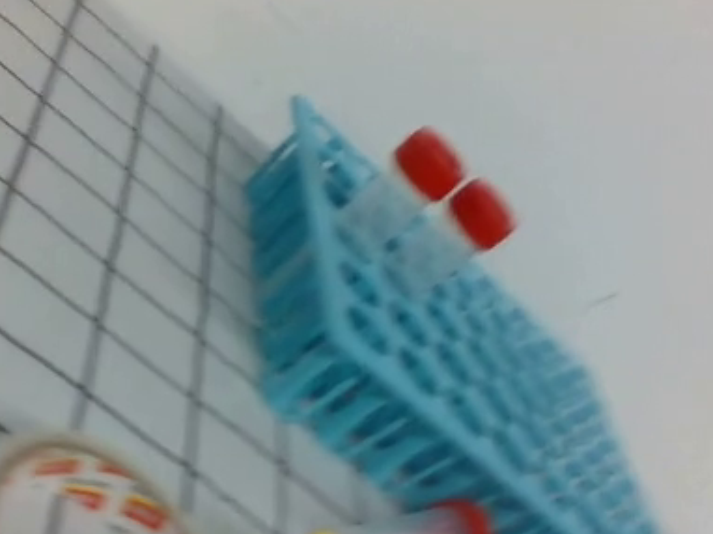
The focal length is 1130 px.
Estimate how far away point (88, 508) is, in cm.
33.1
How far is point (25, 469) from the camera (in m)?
0.309
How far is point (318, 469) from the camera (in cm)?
46.5
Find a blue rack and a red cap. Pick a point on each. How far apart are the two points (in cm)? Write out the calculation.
Blue rack: at (445, 393), depth ≈ 48.1 cm
Red cap: at (428, 163), depth ≈ 47.1 cm
Gap in the image plane ≈ 9.6 cm
Depth gap = 48.1 - 47.1 = 1.0 cm
Total distance = √(gap in the image plane² + depth gap²) = √(9.6² + 1.0²) = 9.7 cm
